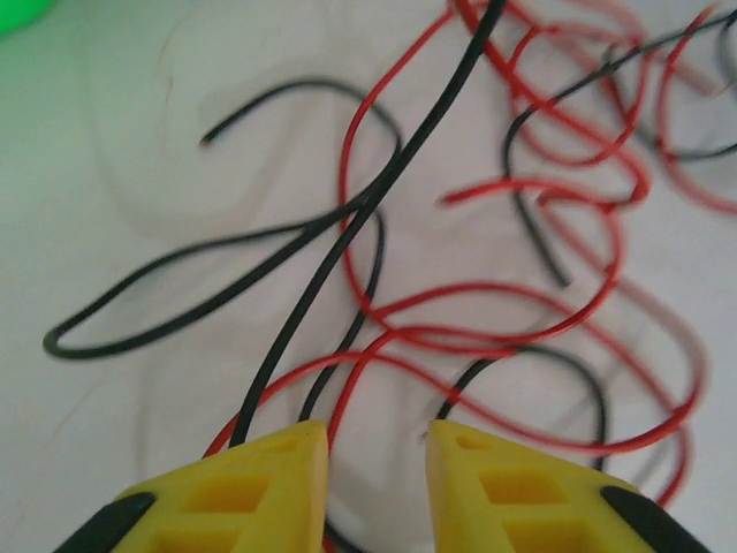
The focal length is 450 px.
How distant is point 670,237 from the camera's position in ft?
0.576

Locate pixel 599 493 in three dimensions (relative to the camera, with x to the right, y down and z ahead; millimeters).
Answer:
(32, 30, 62)

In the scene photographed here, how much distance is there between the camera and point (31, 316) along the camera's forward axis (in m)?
0.148

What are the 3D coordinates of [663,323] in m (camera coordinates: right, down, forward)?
(0.107, 0.017, 0.163)

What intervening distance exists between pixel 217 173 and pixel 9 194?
0.242 feet

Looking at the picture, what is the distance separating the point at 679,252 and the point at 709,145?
58mm

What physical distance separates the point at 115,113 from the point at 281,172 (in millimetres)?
72

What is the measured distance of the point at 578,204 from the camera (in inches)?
7.01

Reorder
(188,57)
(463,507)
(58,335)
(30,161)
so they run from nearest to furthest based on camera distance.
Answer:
(463,507) < (58,335) < (30,161) < (188,57)

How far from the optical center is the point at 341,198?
0.558 feet

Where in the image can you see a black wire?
[350,232]

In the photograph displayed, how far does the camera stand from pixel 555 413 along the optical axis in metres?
0.148

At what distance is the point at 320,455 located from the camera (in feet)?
0.280

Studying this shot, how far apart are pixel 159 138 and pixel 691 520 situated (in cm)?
22.6

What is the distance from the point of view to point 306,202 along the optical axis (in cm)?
17.0

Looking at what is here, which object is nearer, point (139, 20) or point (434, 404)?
point (434, 404)

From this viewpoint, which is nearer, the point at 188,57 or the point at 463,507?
the point at 463,507

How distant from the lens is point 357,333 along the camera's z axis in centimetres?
15.3
